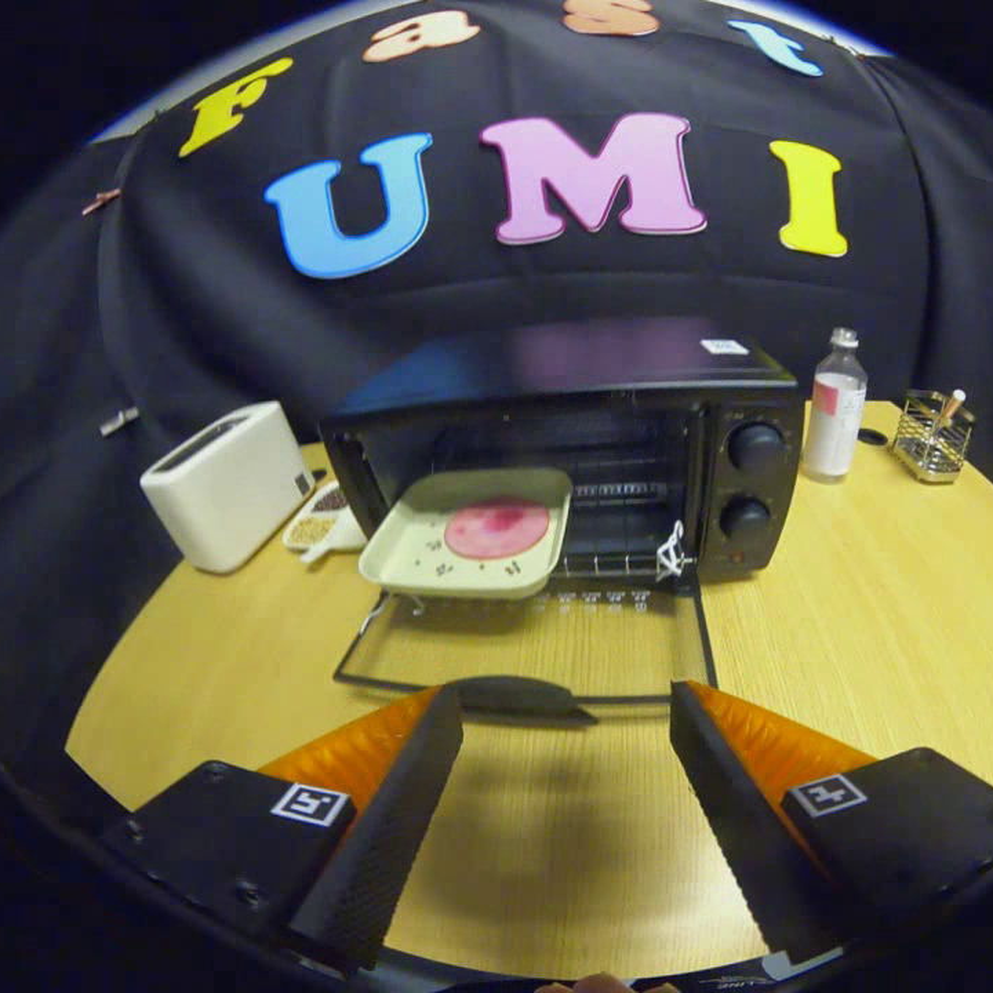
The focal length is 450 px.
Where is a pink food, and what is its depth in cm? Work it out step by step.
Pixel: (498, 526)
Opposite edges: (446, 538), (547, 518)
Apparent size = √((547 - 446)² + (538 - 518)²) = 103 px
Real size ≈ 7.6 cm
Distance = focal length · real size / apparent size = 450 · 7.6 / 103 = 33.2 cm
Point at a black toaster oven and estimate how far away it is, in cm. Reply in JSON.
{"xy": [633, 402], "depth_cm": 26.0}
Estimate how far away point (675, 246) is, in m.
0.62
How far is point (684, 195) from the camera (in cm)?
55.7
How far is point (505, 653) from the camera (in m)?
0.33
